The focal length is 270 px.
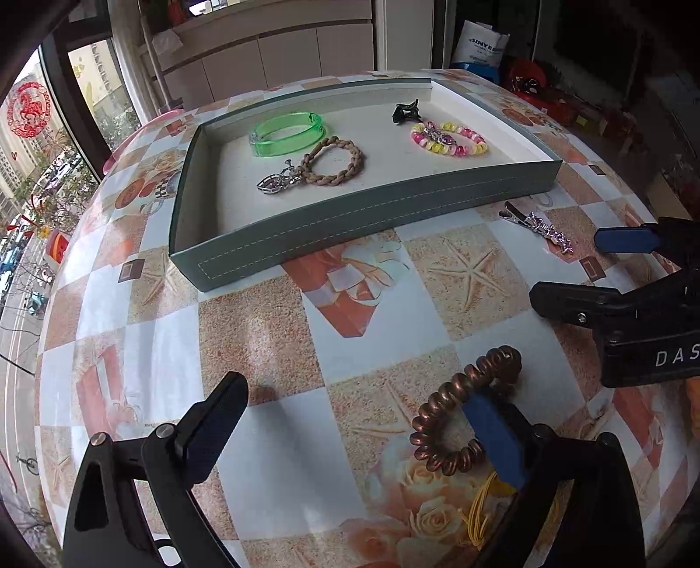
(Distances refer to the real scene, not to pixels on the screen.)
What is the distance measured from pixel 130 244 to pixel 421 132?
0.903 feet

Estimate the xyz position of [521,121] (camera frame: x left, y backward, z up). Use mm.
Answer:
(-234, -259, 247)

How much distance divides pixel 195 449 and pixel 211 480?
0.053 m

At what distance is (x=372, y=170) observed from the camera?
0.612 ft

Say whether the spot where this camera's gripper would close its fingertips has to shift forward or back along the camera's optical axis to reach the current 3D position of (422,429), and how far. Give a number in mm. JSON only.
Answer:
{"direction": "back", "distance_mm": 32}

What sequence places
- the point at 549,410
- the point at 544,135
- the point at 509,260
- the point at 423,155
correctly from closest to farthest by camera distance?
the point at 549,410 < the point at 509,260 < the point at 423,155 < the point at 544,135

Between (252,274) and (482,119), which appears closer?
(252,274)

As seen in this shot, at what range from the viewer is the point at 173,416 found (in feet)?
0.358

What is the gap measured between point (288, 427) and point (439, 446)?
67 millimetres

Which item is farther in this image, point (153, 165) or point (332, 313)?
point (153, 165)

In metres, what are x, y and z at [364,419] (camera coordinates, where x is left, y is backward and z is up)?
(-0.005, -0.109, -0.052)

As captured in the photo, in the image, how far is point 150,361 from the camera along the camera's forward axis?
0.123 m

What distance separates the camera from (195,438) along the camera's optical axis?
6.6 cm

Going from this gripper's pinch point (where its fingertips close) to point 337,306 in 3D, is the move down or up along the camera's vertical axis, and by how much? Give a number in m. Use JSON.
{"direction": "up", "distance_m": 0.031}

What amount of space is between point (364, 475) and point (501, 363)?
73mm

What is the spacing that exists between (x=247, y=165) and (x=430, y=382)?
0.223m

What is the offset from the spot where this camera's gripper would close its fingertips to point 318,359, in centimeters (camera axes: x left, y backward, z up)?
(1.6, 0.7, 0.6)

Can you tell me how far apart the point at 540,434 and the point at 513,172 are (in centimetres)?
16.3

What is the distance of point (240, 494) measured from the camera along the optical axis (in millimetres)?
92

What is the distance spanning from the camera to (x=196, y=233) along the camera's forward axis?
0.152 metres

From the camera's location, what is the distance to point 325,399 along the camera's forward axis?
11.5 centimetres

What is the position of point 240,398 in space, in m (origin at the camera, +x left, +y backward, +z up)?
(0.048, -0.103, -0.042)

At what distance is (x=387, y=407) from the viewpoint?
0.111 m

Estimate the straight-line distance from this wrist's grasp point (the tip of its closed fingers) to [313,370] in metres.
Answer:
0.020

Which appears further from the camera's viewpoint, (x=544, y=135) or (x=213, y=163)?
(x=544, y=135)

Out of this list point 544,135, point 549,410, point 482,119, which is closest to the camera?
point 549,410

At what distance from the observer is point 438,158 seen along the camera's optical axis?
19.4cm
